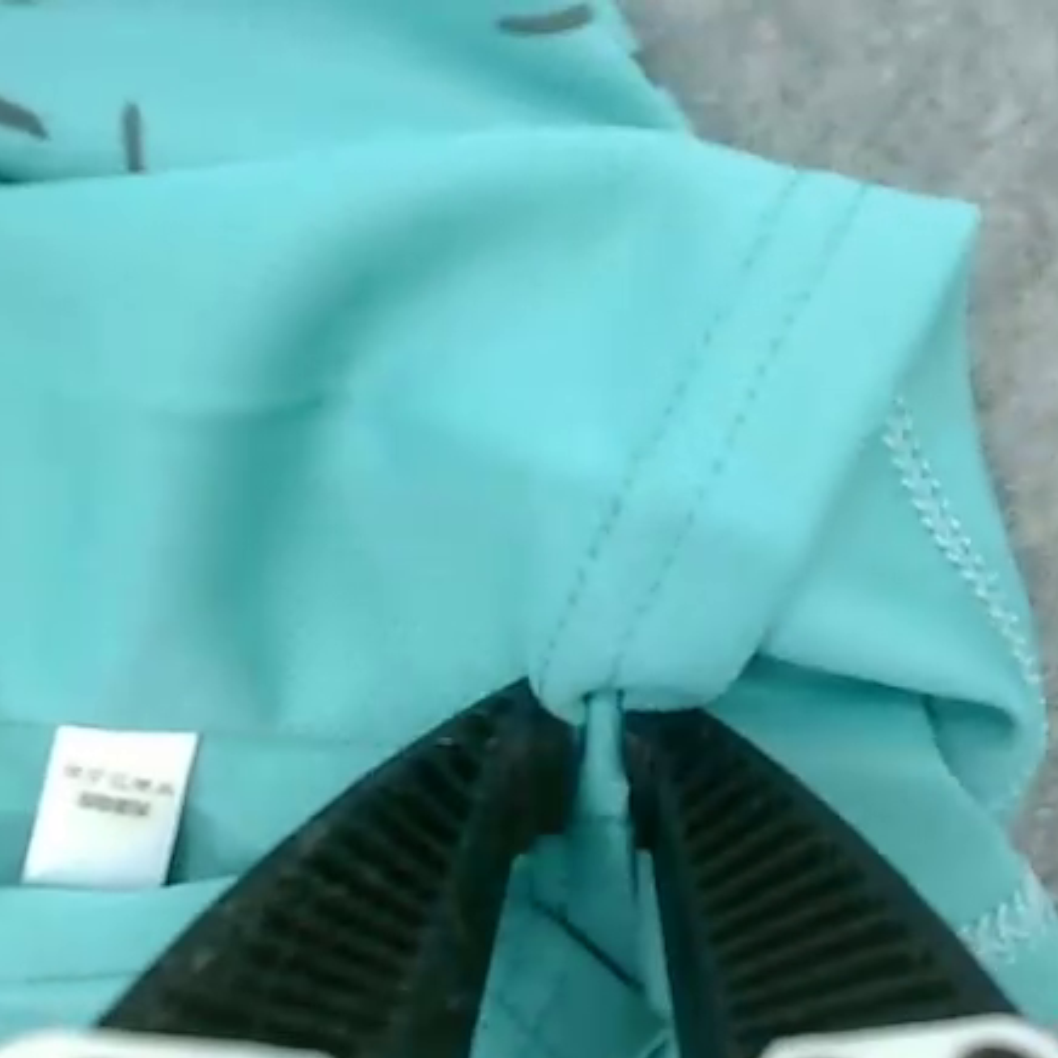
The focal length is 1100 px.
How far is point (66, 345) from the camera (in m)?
0.126
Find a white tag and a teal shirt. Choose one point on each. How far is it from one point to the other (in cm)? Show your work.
White tag: at (115, 789), depth ~ 14.0 cm
Teal shirt: at (345, 370), depth ~ 12.9 cm
Gap across the image ~ 6.0 cm
Depth gap = 14.0 - 12.9 = 1.1 cm
Total distance = sqrt(gap across the image**2 + depth gap**2) = sqrt(6.0**2 + 1.1**2) = 6.1 cm
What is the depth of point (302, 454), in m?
0.132
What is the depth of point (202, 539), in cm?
13.2
